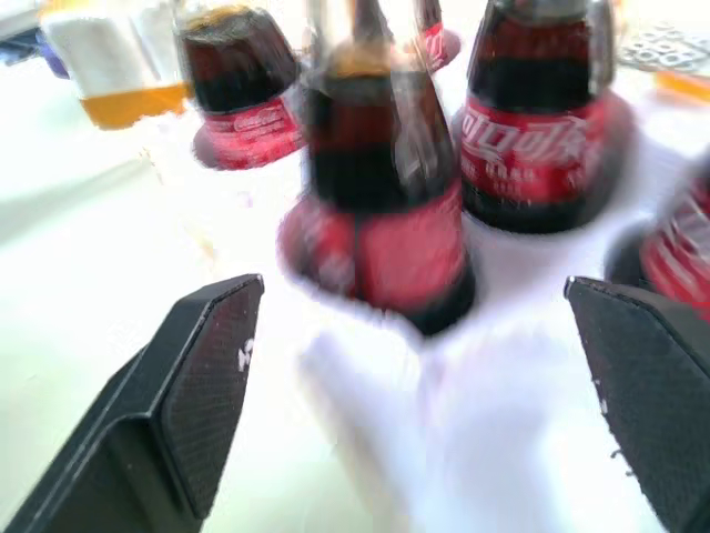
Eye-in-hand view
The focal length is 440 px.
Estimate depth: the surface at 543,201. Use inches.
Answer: about 6.6 inches
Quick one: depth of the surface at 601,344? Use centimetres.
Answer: about 8.8 centimetres
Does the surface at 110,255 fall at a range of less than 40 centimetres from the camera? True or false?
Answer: true
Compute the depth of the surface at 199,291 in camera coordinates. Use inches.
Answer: about 3.3 inches
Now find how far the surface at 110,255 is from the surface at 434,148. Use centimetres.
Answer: about 26.7 centimetres
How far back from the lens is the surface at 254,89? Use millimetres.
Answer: about 180 millimetres
